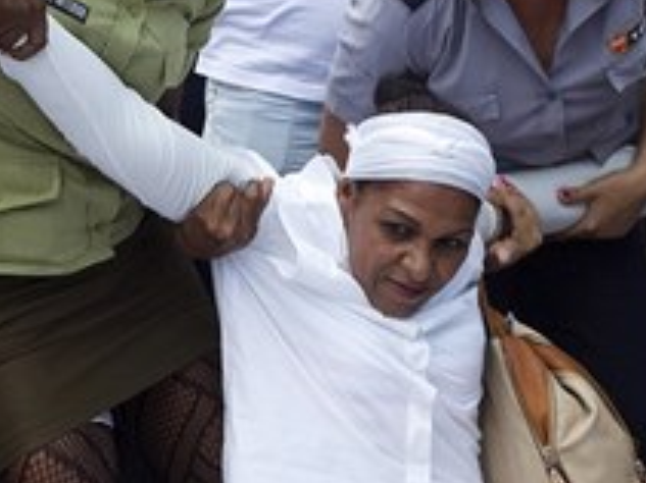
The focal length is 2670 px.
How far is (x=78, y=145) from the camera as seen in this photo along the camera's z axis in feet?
12.1

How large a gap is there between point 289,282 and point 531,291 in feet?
2.38

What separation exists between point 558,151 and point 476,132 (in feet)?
1.54

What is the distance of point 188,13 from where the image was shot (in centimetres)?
392

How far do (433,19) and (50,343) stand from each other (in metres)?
0.82

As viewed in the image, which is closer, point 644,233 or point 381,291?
point 381,291

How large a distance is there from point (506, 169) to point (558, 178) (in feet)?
0.28

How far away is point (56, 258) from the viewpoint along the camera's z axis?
3820mm

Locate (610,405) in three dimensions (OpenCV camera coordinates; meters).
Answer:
(0.45, 0.25, 4.13)

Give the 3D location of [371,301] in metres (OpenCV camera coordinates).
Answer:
(0.07, 0.09, 3.83)

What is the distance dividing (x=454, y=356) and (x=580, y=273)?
24.0 inches

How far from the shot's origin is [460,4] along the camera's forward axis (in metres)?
4.19

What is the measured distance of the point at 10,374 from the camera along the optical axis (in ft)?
12.6

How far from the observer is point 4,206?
12.4 ft

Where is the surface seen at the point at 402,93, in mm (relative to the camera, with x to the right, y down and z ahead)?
(125, -234, 4209)

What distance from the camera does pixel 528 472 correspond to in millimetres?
3875

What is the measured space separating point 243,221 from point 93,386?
0.32 metres

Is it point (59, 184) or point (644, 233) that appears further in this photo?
point (644, 233)

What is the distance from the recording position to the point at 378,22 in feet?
13.7

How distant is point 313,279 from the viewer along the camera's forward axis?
12.6 feet
